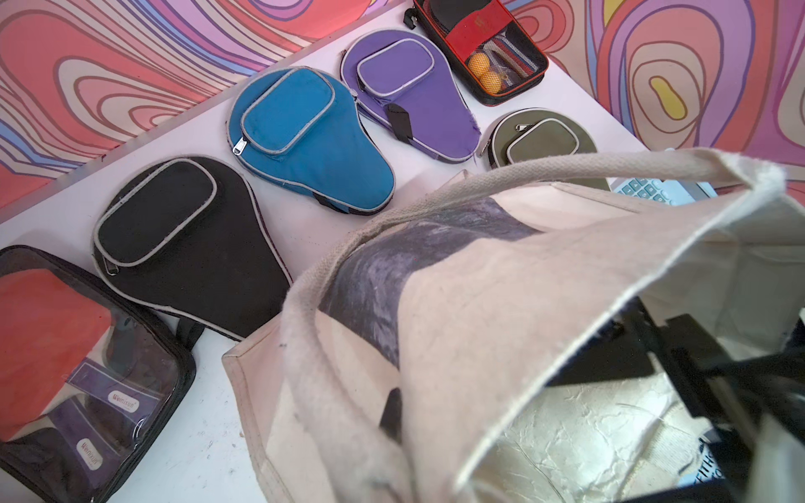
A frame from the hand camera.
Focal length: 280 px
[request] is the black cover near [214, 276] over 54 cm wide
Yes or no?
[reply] No.
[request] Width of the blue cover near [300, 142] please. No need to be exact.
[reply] 19 cm.
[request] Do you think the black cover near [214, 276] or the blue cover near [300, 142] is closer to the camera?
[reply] The black cover.
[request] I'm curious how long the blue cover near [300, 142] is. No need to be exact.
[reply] 26 cm.
